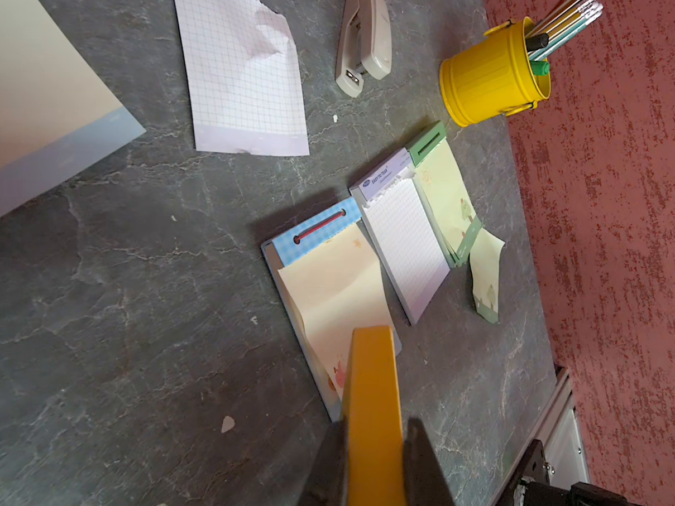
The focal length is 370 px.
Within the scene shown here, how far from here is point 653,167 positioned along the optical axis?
0.558 metres

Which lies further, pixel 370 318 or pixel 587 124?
pixel 587 124

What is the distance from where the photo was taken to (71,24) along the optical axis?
0.208 metres

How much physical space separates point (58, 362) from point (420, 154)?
0.337 meters

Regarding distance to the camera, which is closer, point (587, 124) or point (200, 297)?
point (200, 297)

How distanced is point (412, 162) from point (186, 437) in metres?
0.296

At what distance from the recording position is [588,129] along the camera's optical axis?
0.612 metres

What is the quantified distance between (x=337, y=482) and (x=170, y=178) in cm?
20.7

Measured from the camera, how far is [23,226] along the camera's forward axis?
18.9cm

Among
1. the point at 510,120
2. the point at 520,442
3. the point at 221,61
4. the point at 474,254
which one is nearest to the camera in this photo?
the point at 221,61

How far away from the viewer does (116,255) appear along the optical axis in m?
0.214

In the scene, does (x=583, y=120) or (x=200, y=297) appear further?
(x=583, y=120)

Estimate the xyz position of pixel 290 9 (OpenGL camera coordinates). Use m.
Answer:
(-0.040, 0.196, -0.316)

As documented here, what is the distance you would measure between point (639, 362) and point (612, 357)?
0.041 m

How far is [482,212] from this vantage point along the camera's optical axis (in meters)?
0.532

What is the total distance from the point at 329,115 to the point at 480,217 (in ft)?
0.969

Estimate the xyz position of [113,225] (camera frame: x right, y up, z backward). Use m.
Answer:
(-0.118, 0.015, -0.214)

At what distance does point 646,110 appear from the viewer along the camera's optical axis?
21.66 inches

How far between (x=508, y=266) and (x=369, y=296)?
13.82 inches

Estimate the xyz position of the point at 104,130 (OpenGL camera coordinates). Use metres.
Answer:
(-0.125, 0.063, -0.213)

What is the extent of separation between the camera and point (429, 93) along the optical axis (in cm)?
46.5

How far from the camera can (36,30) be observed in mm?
197

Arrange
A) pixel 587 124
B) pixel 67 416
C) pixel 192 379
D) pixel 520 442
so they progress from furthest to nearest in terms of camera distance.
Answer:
1. pixel 587 124
2. pixel 520 442
3. pixel 192 379
4. pixel 67 416
